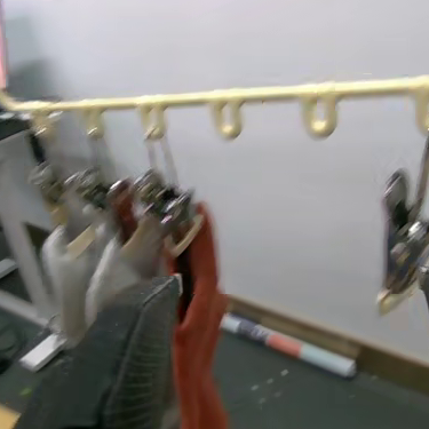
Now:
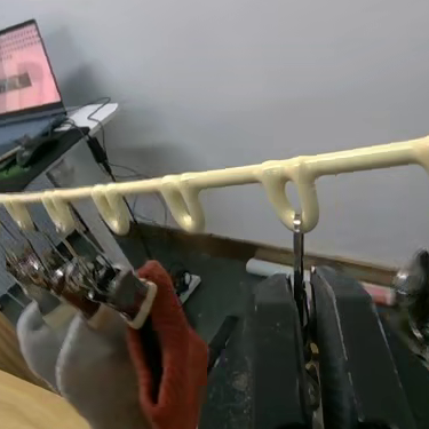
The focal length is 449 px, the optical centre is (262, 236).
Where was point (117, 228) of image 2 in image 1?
moved
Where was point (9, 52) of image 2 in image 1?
out of view
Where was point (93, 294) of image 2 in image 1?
moved
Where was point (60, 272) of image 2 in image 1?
moved
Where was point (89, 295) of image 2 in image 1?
moved
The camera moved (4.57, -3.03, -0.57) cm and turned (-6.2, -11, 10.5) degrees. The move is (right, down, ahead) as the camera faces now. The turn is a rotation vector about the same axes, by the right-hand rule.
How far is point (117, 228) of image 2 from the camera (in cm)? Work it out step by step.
Match in image 1: it moved, so can't triangulate
Depth: about 14.3 cm
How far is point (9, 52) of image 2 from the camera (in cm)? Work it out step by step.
Match in image 1: out of view, so can't triangulate
Depth: about 120.5 cm
